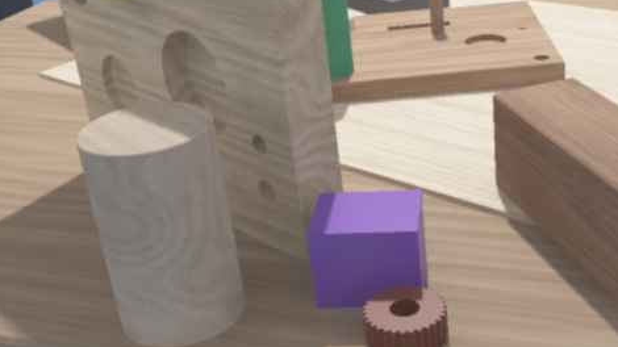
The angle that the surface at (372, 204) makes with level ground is 0 degrees.
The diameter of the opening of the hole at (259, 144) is 0.9cm.
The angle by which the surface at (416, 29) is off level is 2 degrees.
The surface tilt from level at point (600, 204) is 90 degrees.
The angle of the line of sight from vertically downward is 65 degrees.
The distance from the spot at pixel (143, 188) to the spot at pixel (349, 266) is 7.7cm.
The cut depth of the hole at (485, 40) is 0.4cm.
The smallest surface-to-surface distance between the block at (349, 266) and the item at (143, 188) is 2.7cm.
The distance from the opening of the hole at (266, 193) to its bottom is 0.3cm.
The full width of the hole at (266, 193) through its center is 1.1cm.
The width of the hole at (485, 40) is 2.5cm.
